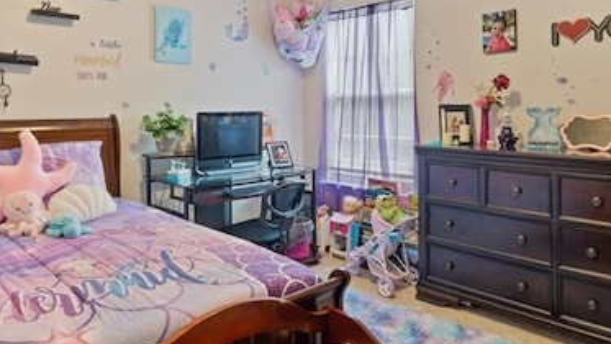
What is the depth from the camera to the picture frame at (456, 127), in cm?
334.0
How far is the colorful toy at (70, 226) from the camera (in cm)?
236.2
